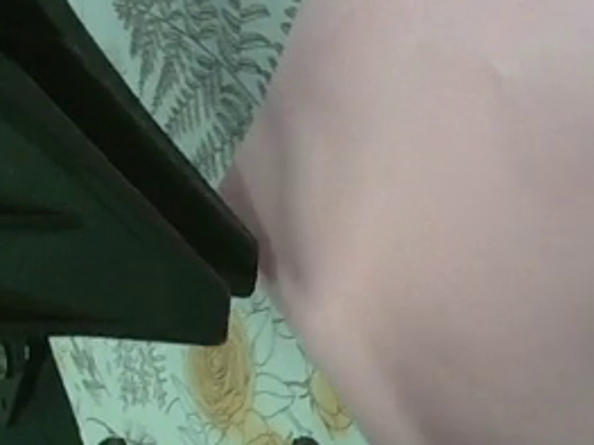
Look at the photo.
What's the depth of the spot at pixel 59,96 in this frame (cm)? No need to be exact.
18 cm.
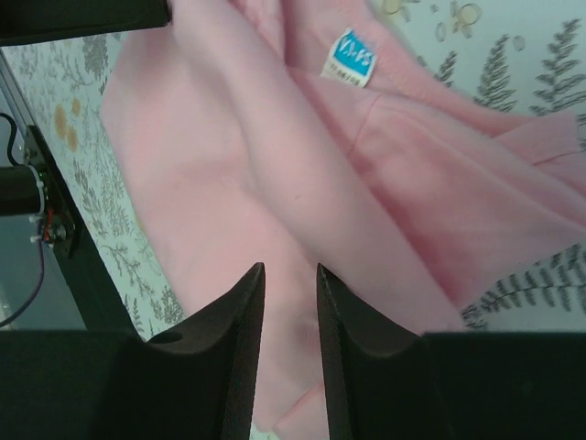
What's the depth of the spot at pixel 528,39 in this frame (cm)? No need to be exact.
12 cm.
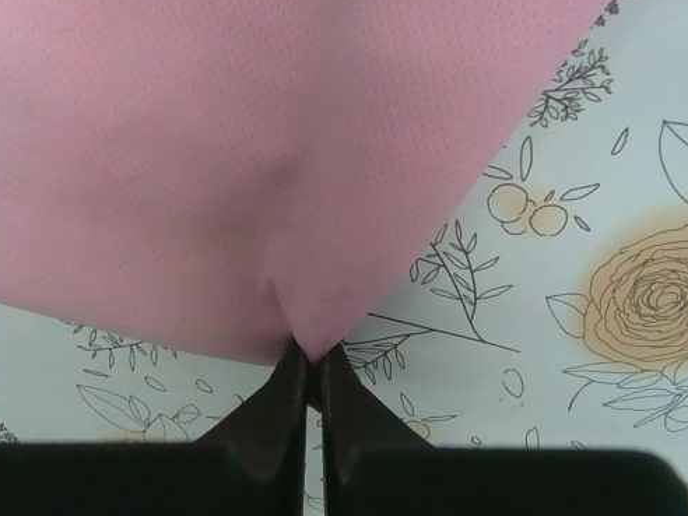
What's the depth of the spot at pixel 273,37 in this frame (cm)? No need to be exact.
11 cm.
